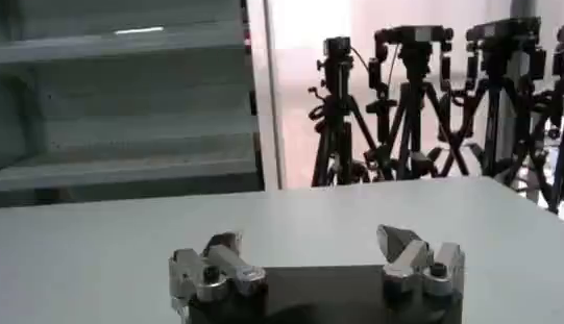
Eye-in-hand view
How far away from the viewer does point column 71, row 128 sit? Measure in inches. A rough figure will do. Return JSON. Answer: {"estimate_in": 55}
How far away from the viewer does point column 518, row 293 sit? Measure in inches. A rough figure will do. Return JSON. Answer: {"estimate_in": 11}
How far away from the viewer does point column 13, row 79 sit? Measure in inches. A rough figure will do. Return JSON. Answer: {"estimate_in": 52}
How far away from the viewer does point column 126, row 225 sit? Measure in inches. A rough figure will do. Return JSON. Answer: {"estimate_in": 19}
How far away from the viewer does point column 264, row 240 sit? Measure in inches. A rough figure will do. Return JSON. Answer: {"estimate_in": 16}
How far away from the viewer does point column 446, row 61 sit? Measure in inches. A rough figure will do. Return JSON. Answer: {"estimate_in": 46}
